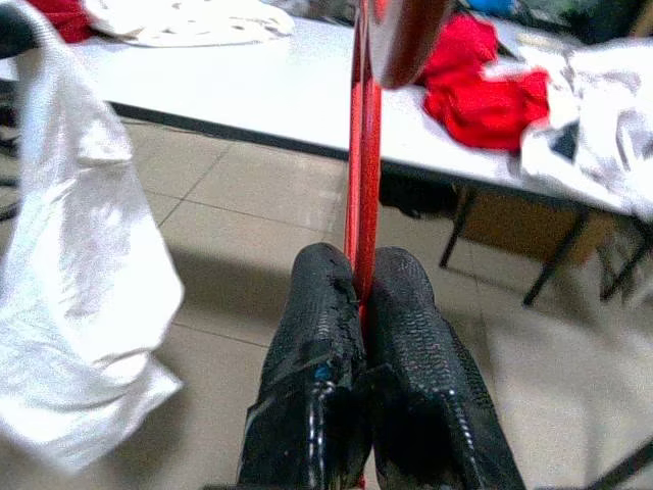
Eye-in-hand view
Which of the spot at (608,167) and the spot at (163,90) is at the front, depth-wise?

The spot at (608,167), I think.

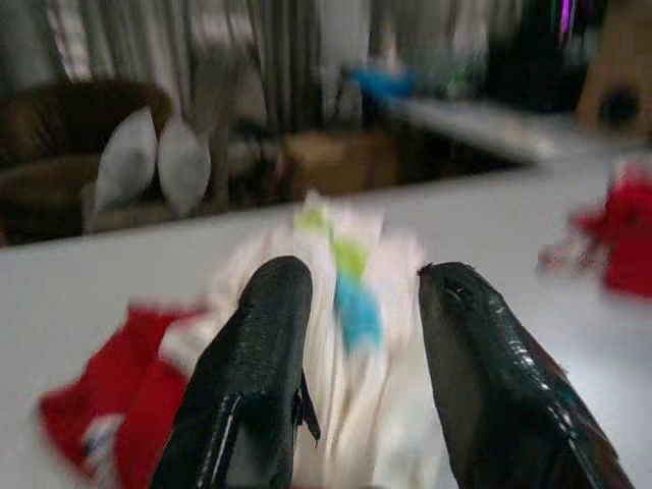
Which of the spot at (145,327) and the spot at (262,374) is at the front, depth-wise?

The spot at (262,374), I think.

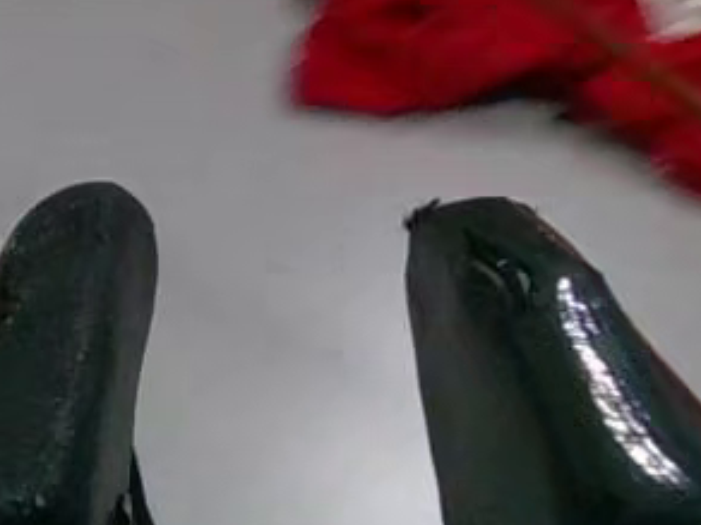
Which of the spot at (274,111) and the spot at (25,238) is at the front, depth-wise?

The spot at (25,238), I think.

